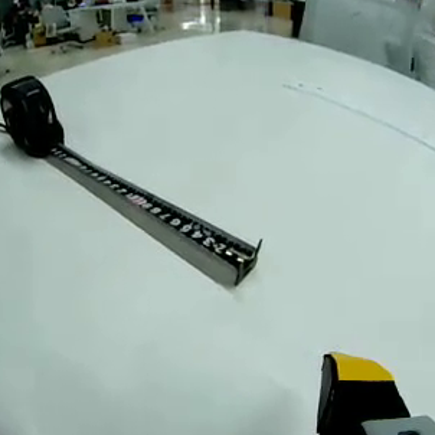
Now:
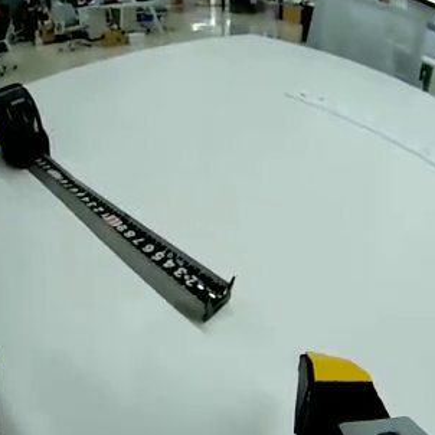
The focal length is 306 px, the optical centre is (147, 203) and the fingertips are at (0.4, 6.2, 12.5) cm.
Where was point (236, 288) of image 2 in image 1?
[263, 253]
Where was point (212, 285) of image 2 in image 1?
[241, 251]
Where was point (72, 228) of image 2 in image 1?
[96, 210]
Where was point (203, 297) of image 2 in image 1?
[234, 261]
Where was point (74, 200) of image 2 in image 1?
[95, 184]
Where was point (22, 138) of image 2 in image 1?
[38, 129]
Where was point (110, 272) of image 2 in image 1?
[136, 249]
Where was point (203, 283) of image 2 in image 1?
[232, 249]
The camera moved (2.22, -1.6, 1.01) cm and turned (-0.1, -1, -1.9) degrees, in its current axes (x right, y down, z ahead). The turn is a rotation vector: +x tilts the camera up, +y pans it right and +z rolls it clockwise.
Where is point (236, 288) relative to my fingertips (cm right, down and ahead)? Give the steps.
In image 1: (263, 253)
Lens distortion: small
With the camera's turn undone = (263, 253) rotated by (0.1, 1, 1.9) degrees = (267, 257)
Disparity in x = 267 - 236 = 31 px
Pixels from centre = 267 - 147 = 120 px
Depth = (focal length * move right - pixels from centre * move ahead) / disparity = (306 * 2.22 - 120 * 1.01) / 31 = (679.32 - 121.2) / 31 = 558.12 / 31 = 18.0 cm
Right of the camera: about 5.6 cm
Down from the camera: about 5.3 cm
Offset = (right, down, depth) - fingertips = (5.6, 5.3, 18.0) - (0.4, 6.2, 12.5) = (5.2, -0.9, 5.5) cm
Would closing now pinch that exact spot? no
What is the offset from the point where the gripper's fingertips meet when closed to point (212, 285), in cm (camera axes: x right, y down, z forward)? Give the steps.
In image 1: (241, 251)
Lens distortion: small
With the camera's turn undone = (241, 251) rotated by (0.1, 1, 1.9) degrees = (245, 254)
Disparity in x = 245 - 212 = 33 px
Pixels from centre = 245 - 147 = 98 px
Depth = (focal length * move right - pixels from centre * move ahead) / disparity = (306 * 2.22 - 98 * 1.01) / 33 = (679.32 - 98.98) / 33 = 580.34 / 33 = 17.6 cm
Right of the camera: about 3.9 cm
Down from the camera: about 4.9 cm
Offset = (right, down, depth) - fingertips = (3.9, 4.9, 17.6) - (0.4, 6.2, 12.5) = (3.5, -1.3, 5.1) cm
Would closing now pinch that exact spot? no
